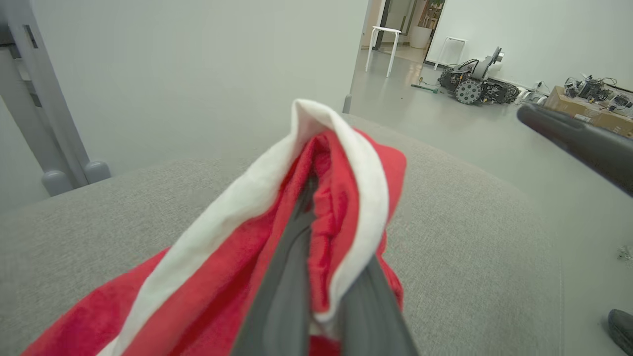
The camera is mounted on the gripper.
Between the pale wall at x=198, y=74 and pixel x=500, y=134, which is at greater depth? pixel x=500, y=134
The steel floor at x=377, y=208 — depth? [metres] steel floor not visible
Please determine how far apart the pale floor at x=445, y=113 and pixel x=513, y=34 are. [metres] 1.41 meters
